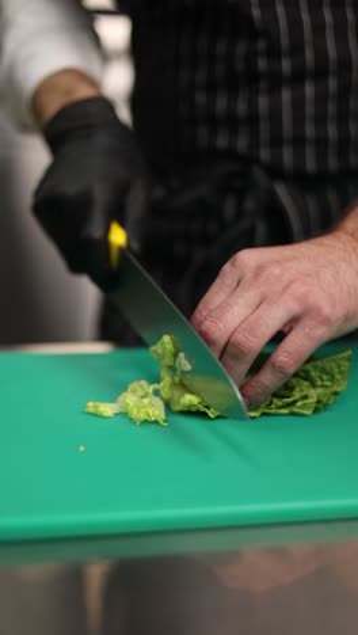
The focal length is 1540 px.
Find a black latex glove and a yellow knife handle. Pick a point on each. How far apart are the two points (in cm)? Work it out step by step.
Black latex glove: at (90, 185), depth: about 109.3 cm
Yellow knife handle: at (117, 242), depth: about 104.8 cm
Difference across the image: about 4.7 cm
Depth difference = 109.3 - 104.8 = 4.5 cm
Distance = sqrt(difference across the image^2 + depth difference^2) = sqrt(4.7^2 + 4.5^2) = 6.5 cm
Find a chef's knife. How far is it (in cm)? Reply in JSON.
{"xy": [170, 323], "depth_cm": 94.1}
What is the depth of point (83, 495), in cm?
82.1
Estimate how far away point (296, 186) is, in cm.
110.4
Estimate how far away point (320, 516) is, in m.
0.82
